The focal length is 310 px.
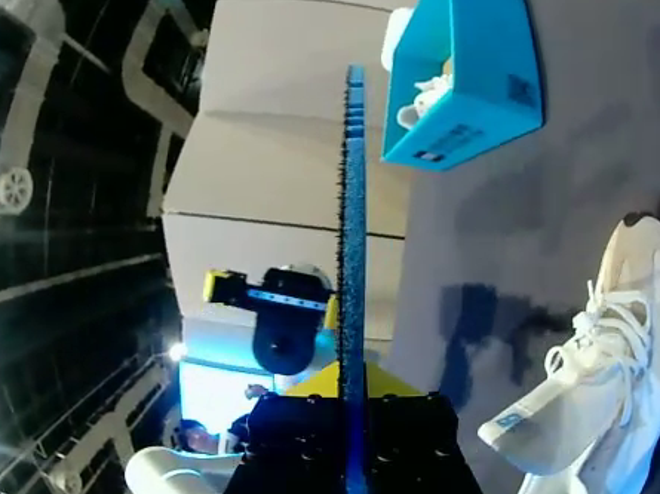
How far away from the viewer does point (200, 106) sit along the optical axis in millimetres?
1782

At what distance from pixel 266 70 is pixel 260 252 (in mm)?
1118

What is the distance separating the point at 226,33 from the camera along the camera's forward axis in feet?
5.12

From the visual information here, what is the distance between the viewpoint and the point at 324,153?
5.742ft

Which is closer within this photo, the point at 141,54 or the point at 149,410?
the point at 141,54

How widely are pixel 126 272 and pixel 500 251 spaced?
20.010 feet

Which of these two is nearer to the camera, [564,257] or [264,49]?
[564,257]

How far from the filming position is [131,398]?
4884 millimetres

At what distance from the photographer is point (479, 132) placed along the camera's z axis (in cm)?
40.2

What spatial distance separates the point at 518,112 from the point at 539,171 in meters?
0.08

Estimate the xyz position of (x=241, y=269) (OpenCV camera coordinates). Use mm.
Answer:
(-515, 127, 1752)

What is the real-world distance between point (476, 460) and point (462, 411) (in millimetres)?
98

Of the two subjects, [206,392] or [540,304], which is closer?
[540,304]

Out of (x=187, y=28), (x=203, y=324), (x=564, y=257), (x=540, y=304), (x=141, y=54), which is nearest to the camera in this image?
(x=564, y=257)

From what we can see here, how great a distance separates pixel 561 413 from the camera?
0.383 feet

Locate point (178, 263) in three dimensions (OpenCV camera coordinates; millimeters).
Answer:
(-925, 97, 1748)

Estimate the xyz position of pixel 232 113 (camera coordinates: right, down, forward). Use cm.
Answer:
(-64.0, -85.2, 181.2)

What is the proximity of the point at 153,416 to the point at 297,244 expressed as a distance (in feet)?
21.87

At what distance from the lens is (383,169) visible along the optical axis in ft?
5.70

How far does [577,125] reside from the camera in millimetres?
252

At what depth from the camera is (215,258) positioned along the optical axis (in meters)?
1.72

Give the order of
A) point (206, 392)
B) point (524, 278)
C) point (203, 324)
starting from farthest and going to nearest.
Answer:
point (203, 324) > point (206, 392) > point (524, 278)

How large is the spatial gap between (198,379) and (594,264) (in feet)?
6.94
